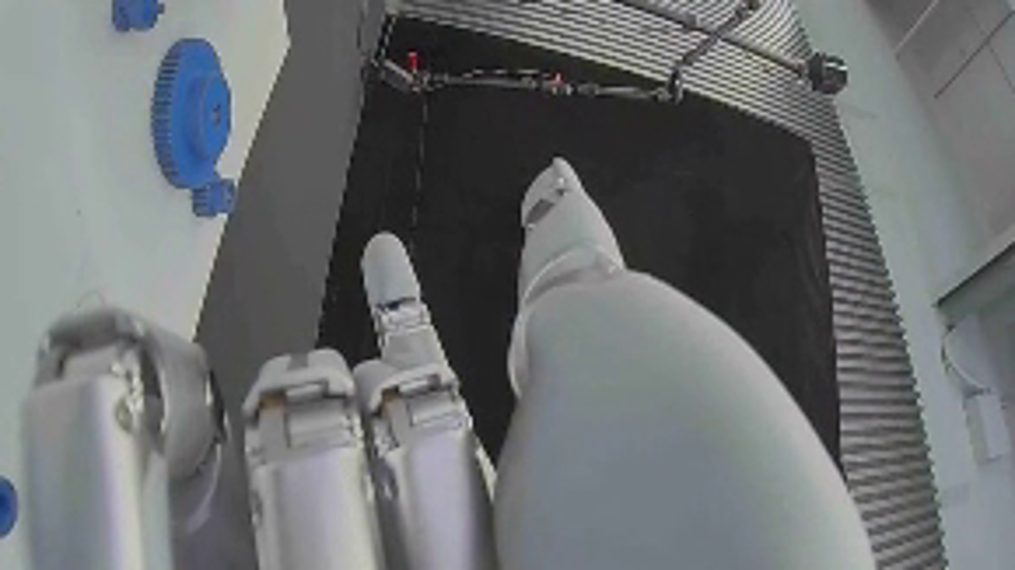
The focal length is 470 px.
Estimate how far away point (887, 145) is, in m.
1.902
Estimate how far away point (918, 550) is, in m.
1.079
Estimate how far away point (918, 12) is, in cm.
232.8
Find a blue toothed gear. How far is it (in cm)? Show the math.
Position in the image: (194, 92)
Endpoints: (190, 40), (190, 190)
Apparent size = 190 - 40 = 150 px
True size: about 6.0 cm
Depth = focal length * true size / apparent size = 470 * 6.0 / 150 = 18.8 cm
